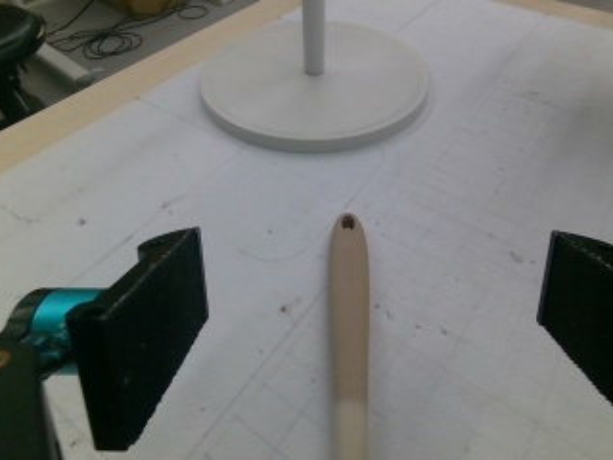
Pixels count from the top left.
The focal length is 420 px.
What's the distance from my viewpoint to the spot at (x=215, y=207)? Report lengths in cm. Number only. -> 28.8
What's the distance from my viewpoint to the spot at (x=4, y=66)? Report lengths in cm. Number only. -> 95.5
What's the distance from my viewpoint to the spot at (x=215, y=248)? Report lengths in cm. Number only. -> 26.4
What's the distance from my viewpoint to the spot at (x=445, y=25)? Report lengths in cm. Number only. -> 47.2
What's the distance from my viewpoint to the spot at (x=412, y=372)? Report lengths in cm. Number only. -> 20.5
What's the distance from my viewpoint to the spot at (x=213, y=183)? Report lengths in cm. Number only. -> 30.5
